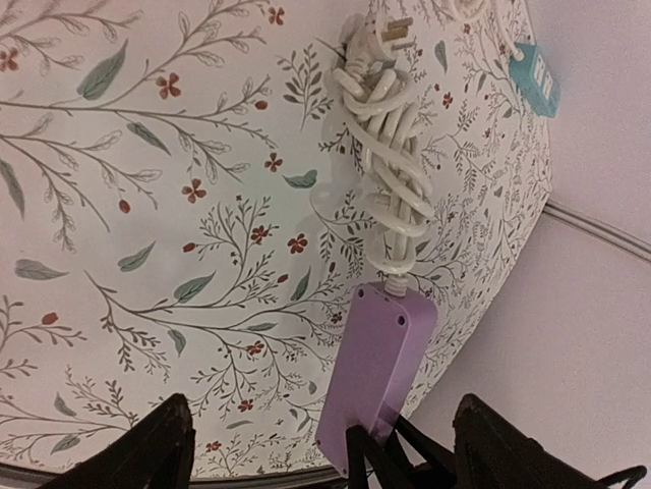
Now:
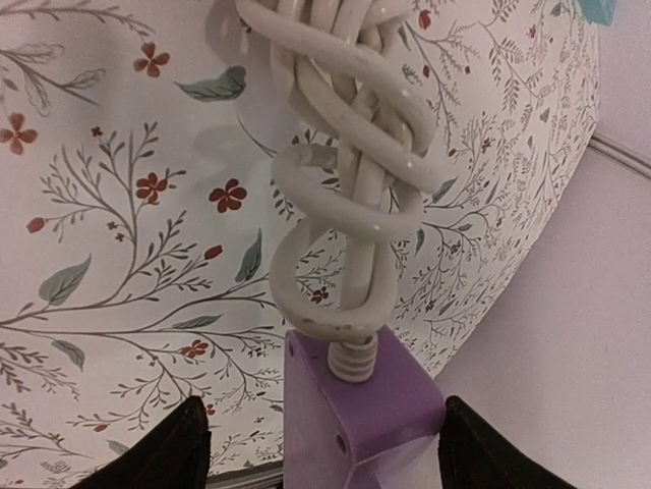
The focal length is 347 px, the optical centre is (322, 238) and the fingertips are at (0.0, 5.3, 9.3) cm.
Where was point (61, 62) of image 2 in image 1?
[228, 155]
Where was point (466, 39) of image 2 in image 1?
[438, 147]
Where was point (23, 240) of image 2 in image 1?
[178, 256]
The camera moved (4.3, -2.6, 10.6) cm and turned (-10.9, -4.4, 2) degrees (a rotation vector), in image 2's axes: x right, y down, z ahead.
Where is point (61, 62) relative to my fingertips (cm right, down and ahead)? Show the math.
In image 1: (228, 155)
Lens distortion: too large to triangulate
Depth ≈ 8.2 cm
Right of the camera ≈ -8.6 cm
Down from the camera ≈ -5.8 cm
From the fingertips = (right, down, depth) - fingertips = (-8.6, -5.8, 8.2) - (0.0, 5.3, 9.3) = (-8.6, -11.1, -1.1) cm
Is that point where the fingertips would close? no
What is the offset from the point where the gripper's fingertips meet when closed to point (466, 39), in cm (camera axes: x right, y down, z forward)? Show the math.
In image 1: (438, 147)
Lens distortion: too large to triangulate
Depth ≈ 18.3 cm
Right of the camera ≈ 9.2 cm
Down from the camera ≈ -12.7 cm
From the fingertips = (right, down, depth) - fingertips = (9.2, -12.7, 18.3) - (0.0, 5.3, 9.3) = (9.2, -18.0, 9.0) cm
Is that point where the fingertips would close? no
